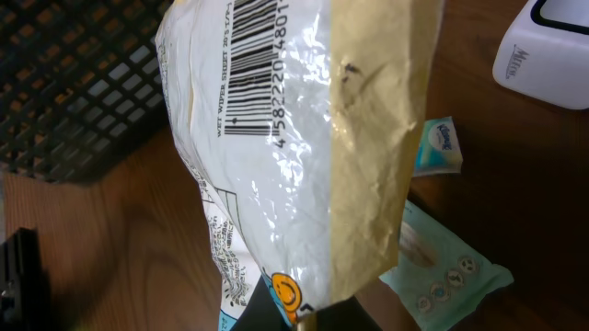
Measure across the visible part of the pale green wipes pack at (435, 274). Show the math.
True size ≈ 6.9 cm
Endpoints: (410, 311), (460, 239)
Size in the image = √((460 − 410)² + (311 − 239)²) = 88 px
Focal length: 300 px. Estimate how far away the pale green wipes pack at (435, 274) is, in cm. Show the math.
Depth = focal length × true size ÷ size in the image = 300 × 6.9 ÷ 88 = 23.5 cm
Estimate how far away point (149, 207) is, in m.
0.427
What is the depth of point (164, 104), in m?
0.475
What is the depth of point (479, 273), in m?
0.217
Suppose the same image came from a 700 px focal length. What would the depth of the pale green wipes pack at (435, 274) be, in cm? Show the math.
Depth = focal length × true size ÷ size in the image = 700 × 6.9 ÷ 88 = 54.9 cm
